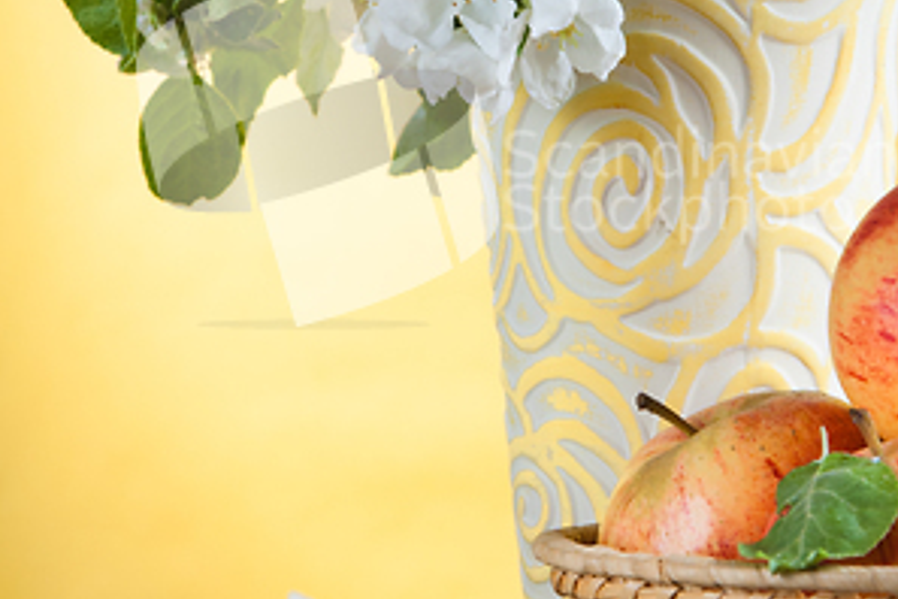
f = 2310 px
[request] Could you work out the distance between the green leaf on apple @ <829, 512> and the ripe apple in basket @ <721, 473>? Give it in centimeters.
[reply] 5.1 cm.
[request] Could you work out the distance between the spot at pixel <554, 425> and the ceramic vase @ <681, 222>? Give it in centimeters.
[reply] 7.9 cm.
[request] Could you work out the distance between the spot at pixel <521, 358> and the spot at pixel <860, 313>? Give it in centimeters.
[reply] 14.3 cm.
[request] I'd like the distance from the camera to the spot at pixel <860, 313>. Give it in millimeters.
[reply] 627 mm.
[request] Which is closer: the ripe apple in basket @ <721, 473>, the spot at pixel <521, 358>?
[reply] The ripe apple in basket @ <721, 473>.
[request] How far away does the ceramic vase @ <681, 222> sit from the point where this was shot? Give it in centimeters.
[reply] 70.2 cm.
